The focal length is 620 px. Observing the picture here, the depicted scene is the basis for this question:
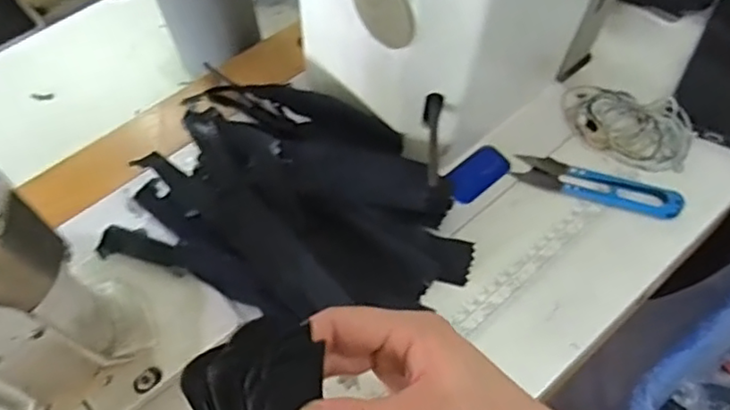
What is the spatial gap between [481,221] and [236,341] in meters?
0.232

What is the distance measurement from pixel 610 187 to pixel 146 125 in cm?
36.2

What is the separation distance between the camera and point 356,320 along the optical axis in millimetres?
272

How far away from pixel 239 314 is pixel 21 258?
0.509 feet

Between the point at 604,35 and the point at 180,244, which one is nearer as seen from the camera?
the point at 180,244

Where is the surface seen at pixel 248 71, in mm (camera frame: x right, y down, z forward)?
(-91, -104, 496)

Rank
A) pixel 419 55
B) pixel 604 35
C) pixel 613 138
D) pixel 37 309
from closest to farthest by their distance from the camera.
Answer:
pixel 37 309 → pixel 419 55 → pixel 613 138 → pixel 604 35

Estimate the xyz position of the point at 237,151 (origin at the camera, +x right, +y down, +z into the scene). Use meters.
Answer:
(-0.083, -0.034, 0.406)

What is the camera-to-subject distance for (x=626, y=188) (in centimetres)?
43.4

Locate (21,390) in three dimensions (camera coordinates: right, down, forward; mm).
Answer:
(-168, 91, 304)

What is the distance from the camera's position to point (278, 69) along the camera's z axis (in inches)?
19.35

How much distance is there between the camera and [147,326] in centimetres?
37.8

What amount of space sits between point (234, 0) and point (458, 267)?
10.90 inches

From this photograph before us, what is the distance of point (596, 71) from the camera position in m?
0.514

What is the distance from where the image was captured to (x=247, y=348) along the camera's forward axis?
0.235 m

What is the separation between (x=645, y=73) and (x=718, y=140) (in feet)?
0.269

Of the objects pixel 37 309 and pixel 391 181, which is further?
pixel 391 181

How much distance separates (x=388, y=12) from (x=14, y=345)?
241 millimetres

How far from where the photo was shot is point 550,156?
1.507 ft

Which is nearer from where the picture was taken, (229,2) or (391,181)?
(391,181)

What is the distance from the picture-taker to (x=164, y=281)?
39.3 cm

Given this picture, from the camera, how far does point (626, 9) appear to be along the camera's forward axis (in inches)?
21.36

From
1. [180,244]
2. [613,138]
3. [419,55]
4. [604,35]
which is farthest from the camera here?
[604,35]
